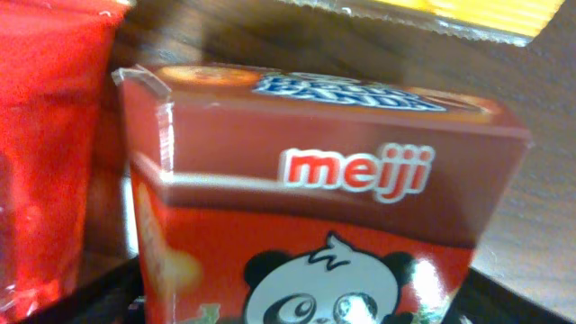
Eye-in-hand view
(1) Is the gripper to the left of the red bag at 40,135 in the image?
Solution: Nope
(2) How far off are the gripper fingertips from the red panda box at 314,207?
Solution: About 51 millimetres
